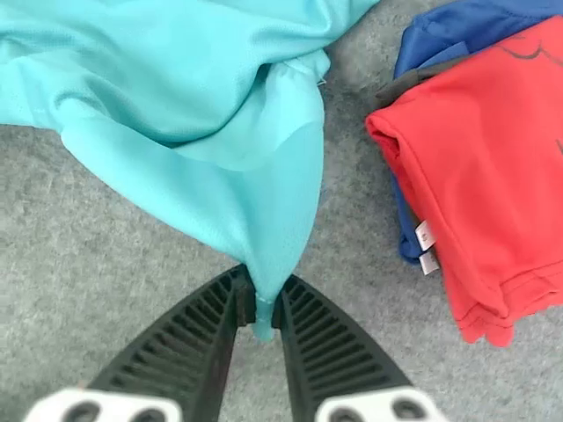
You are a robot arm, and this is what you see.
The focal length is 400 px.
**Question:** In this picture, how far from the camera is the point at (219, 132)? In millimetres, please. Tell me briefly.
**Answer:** The point at (219, 132) appears at a camera distance of 226mm.

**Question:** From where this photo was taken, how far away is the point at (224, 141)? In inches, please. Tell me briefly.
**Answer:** The distance between the lens and the point at (224, 141) is 8.7in.

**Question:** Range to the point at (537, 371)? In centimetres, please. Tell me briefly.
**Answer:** The point at (537, 371) appears at a camera distance of 32.1cm.

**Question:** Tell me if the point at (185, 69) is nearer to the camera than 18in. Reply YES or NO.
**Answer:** YES

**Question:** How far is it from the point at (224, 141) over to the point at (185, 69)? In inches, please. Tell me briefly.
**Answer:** Measured in 3D, the distance from the point at (224, 141) to the point at (185, 69) is 1.7in.

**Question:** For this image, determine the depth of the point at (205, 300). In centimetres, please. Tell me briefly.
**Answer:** The camera sees the point at (205, 300) at a depth of 11.4cm.

